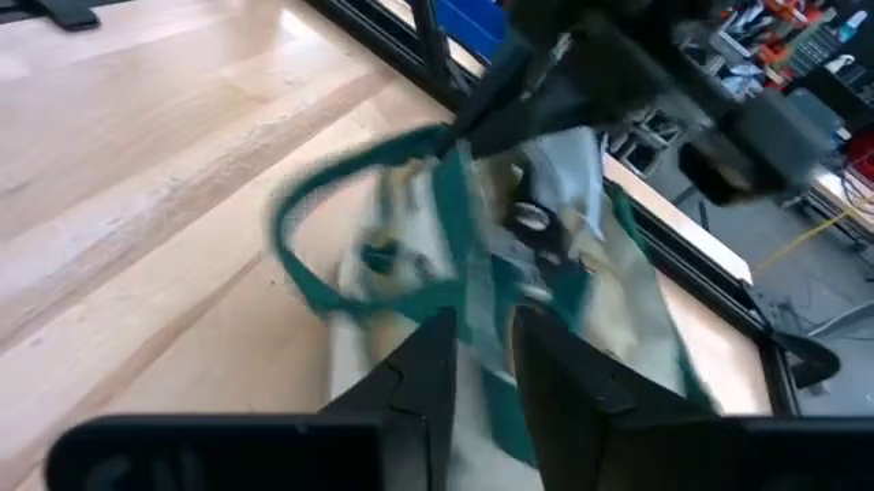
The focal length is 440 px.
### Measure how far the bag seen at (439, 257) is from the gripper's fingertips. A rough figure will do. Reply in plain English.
Close to 2 inches.

